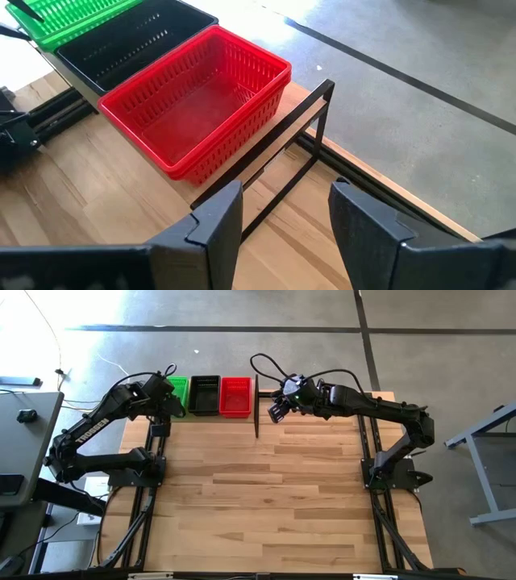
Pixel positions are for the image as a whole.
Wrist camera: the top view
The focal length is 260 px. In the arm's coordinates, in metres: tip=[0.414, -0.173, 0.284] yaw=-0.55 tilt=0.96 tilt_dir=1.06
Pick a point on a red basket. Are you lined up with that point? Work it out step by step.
Red basket: pixel (198, 112)
Spot straight below the gripper: (285, 281)
Error right in the picture ≈ -0.095 m
Error up in the picture ≈ 0.159 m
Picture right, in the arm's axes = (cos(yaw), sin(yaw)) = (cos(-0.55), sin(-0.55)) = (0.853, -0.523)
Picture up, in the arm's axes = (-sin(yaw), cos(yaw)) = (0.523, 0.853)
Move = error right × picture right + error up × picture up = -0.095 × (0.853, -0.523) + 0.159 × (0.523, 0.853) = (0.002, 0.185) m
Target = tip + move = (0.414, -0.173) + (0.002, 0.185) = (0.416, 0.012) m
Distance to move = √(0.002² + 0.185²) = 0.185 m
Lined up (within 0.02 m)? 0.185 ≥ 0.02, so no
